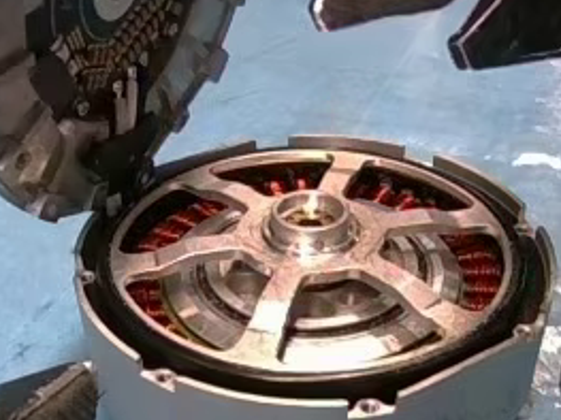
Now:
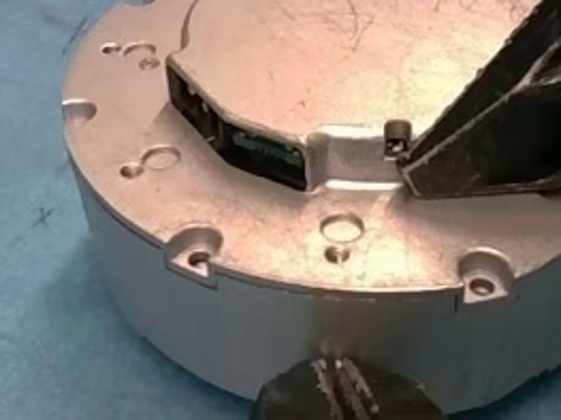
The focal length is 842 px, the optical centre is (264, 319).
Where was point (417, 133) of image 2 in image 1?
moved
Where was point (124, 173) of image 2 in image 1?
moved
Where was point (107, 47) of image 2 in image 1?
moved
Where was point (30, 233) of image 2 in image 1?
[11, 365]
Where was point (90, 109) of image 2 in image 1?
moved
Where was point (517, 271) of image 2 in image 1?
moved
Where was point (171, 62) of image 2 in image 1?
moved
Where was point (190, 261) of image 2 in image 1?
moved
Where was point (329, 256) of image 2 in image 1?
moved
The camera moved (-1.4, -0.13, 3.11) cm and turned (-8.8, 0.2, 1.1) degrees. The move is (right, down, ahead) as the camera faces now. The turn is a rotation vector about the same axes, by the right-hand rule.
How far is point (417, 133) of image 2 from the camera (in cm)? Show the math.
Match in image 1: it moved, so can't triangulate
Depth ~ 10.2 cm
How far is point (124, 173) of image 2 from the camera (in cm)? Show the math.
Match in image 1: it moved, so can't triangulate
Depth ~ 11.4 cm
